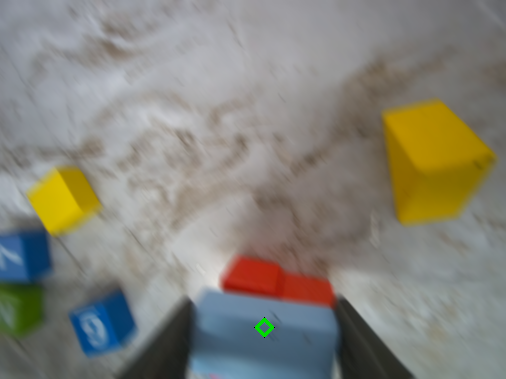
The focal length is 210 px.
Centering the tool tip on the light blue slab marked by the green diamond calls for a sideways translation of 0.1 cm to the right.
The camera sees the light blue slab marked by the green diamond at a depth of 8.0 cm.
